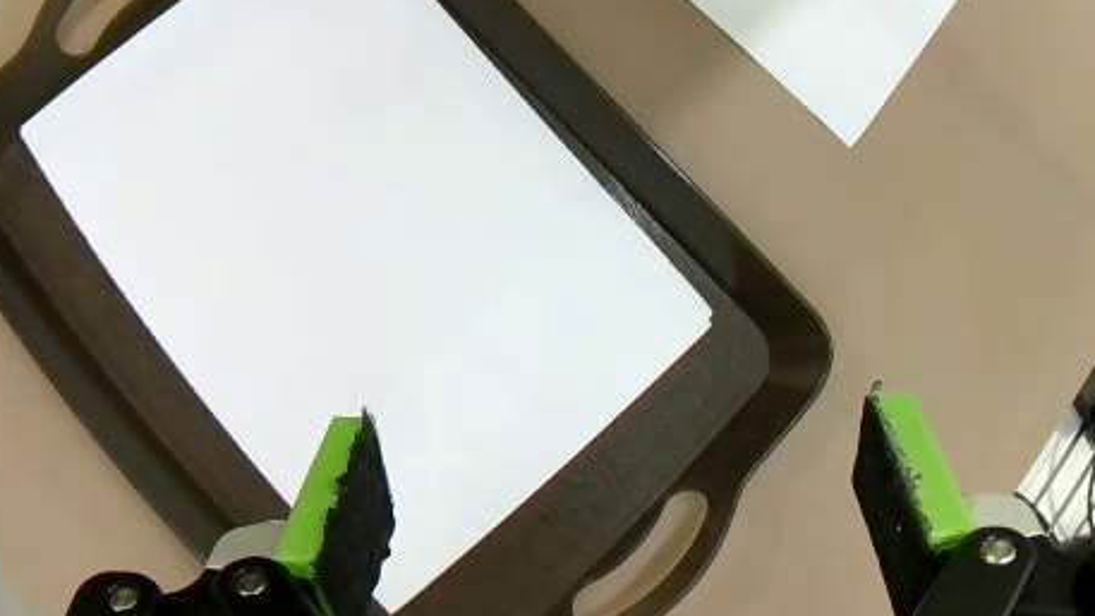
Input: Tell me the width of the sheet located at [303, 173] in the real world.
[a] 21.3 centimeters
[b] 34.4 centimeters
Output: [a] 21.3 centimeters
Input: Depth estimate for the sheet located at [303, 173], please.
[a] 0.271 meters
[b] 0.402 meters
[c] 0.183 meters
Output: [b] 0.402 meters
